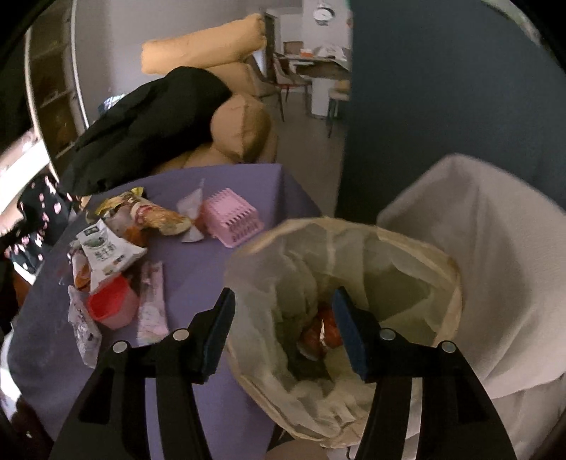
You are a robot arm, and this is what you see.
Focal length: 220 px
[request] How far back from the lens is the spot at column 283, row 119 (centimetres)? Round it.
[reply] About 245 cm.
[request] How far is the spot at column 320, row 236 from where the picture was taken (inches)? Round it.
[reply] It's 10 in away.
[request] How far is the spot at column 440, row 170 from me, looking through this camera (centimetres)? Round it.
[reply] Somewhere near 24 cm.
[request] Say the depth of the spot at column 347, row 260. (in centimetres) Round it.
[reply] Roughly 25 cm from the viewpoint.
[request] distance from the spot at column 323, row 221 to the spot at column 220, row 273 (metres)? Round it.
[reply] 0.13 m
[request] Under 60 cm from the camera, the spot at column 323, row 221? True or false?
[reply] true
